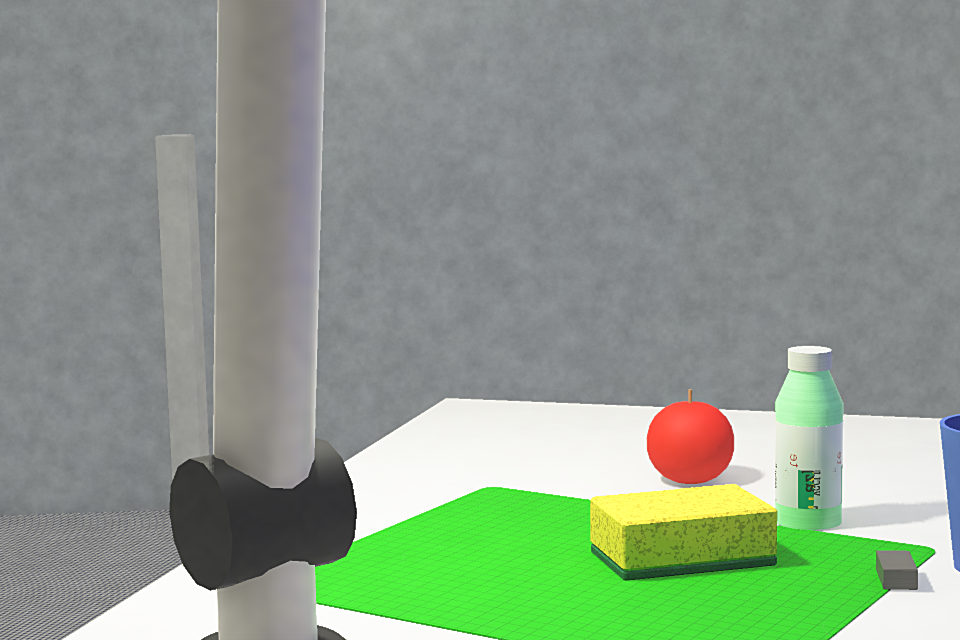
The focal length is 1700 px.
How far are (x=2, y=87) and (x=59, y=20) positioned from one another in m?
0.228

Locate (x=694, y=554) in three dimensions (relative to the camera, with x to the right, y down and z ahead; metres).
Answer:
(0.138, 0.151, 1.097)

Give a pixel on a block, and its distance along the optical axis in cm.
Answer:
(896, 570), 105.7 cm

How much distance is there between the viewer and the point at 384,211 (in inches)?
177.15

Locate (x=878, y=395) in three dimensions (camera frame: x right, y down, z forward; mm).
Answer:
(1089, 206, 4653)

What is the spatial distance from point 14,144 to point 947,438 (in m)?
3.700

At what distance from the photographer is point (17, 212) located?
175.04 inches

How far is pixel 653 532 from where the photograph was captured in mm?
1088

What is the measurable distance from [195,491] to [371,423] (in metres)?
3.744

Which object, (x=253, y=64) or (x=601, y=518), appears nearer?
(x=253, y=64)

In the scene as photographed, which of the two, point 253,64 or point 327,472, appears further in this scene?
point 327,472

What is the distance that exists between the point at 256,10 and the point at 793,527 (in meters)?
0.600

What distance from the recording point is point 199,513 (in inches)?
33.42

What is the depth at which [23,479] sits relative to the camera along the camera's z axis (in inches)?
179.33

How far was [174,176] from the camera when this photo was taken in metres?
4.296

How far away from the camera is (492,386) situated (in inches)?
180.64

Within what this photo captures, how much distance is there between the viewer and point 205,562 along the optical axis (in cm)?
84.9

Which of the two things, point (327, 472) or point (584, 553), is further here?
point (584, 553)
